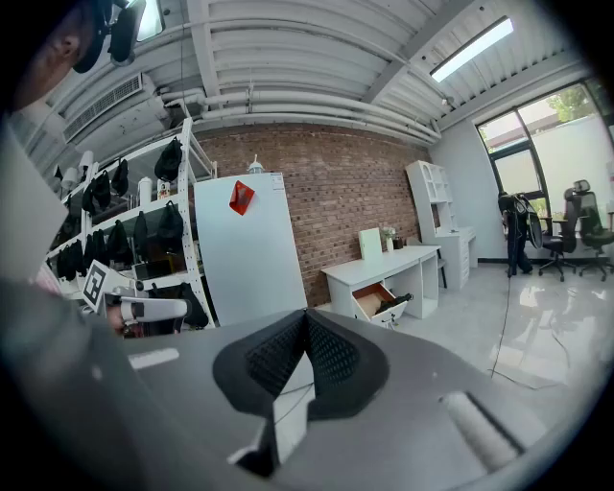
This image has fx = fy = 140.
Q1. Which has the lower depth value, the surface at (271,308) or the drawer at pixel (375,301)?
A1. surface at (271,308)

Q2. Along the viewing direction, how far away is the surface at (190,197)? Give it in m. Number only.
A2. 1.11

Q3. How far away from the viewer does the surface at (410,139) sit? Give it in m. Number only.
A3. 2.15

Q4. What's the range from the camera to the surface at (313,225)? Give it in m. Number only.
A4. 1.55

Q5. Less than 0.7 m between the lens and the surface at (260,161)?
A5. no

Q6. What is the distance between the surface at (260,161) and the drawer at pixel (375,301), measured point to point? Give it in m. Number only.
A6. 1.76

